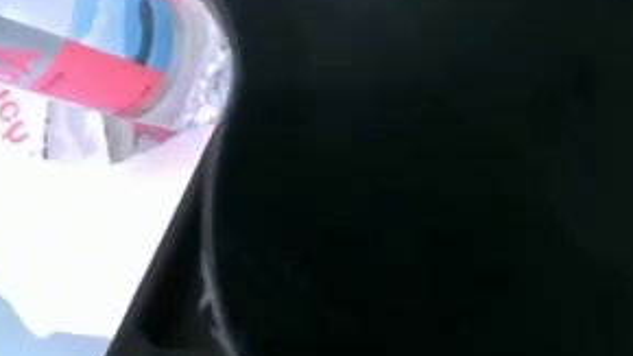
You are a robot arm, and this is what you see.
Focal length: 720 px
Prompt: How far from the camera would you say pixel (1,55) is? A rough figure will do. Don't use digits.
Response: twenty-four centimetres

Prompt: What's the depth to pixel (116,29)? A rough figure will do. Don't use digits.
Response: twenty-six centimetres

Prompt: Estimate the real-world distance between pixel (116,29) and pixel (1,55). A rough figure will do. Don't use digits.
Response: four centimetres

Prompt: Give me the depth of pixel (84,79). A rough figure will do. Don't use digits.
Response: twenty-six centimetres

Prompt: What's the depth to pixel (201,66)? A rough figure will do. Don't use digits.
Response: thirty centimetres

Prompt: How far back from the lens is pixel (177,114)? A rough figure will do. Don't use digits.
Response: thirty centimetres

